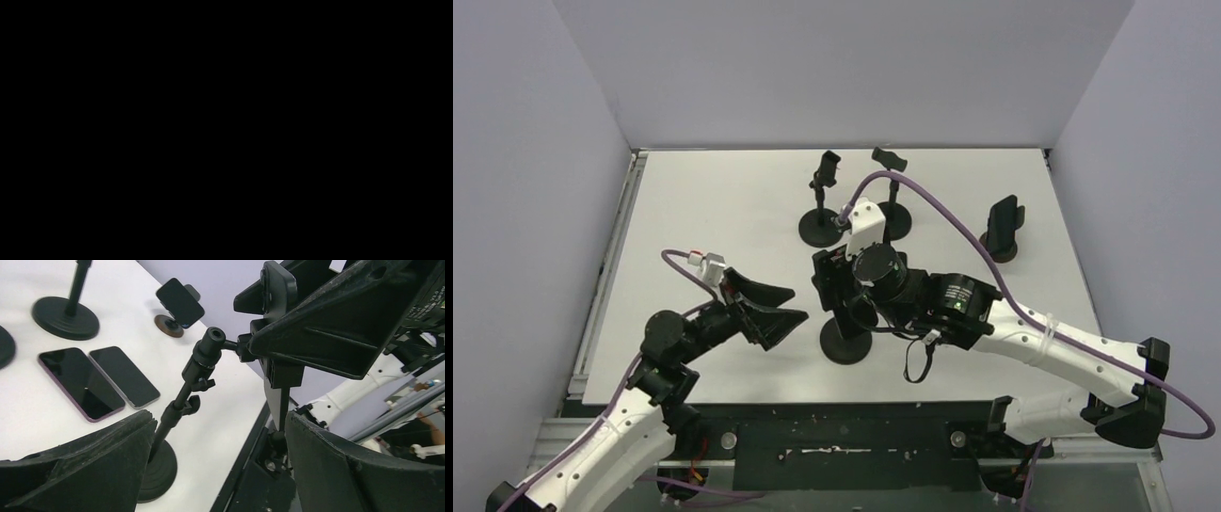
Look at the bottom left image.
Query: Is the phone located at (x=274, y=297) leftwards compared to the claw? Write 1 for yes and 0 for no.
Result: 0
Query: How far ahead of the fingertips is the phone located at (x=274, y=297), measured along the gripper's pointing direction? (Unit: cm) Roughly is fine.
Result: 8
